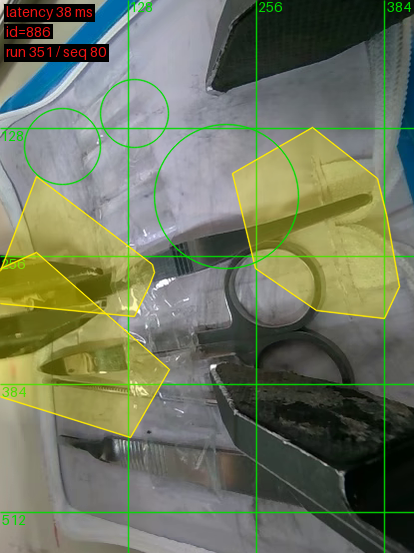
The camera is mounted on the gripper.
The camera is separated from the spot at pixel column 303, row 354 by 96 millimetres.
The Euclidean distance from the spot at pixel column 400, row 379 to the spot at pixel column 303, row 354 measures 22 millimetres.
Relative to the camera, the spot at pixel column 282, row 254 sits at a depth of 98 millimetres.
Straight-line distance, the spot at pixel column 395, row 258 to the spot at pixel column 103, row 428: 112 millimetres.
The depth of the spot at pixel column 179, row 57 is 108 millimetres.
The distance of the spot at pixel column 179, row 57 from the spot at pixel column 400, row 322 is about 90 millimetres.
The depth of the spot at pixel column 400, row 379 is 83 millimetres.
